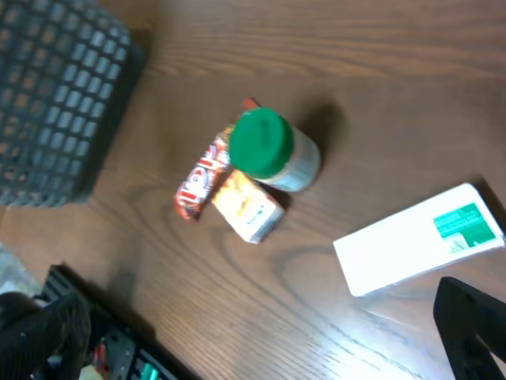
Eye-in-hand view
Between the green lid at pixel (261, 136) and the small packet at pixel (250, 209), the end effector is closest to the green lid.
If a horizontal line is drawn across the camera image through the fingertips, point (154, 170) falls above it.
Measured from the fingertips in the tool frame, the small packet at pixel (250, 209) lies 0.5 cm to the left, 10.6 cm down and 26.2 cm forward.
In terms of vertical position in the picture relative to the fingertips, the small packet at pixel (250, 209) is further up.
